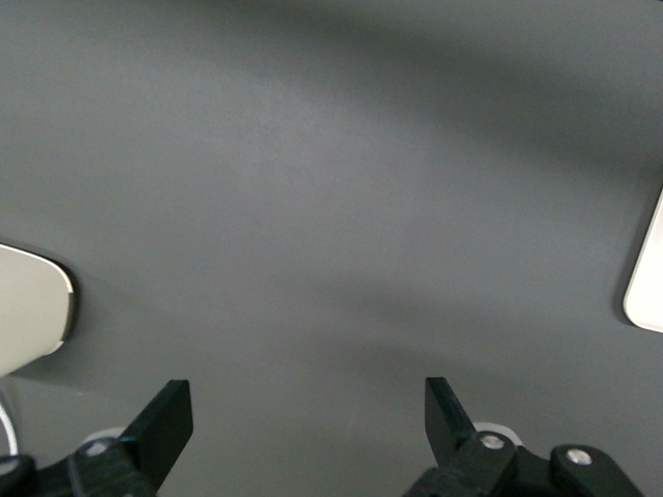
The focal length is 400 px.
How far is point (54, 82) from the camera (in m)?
0.504
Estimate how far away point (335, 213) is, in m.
0.517
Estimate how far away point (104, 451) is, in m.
0.105
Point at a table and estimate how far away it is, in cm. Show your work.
Location: (308, 418)
Opposite edges: (25, 248), (639, 248)
Apparent span = 639 - 25 = 614 px
Actual span: about 81.0 cm
Distance from the camera = focal length * actual span / apparent span = 400 * 81.0 / 614 = 52.8 cm
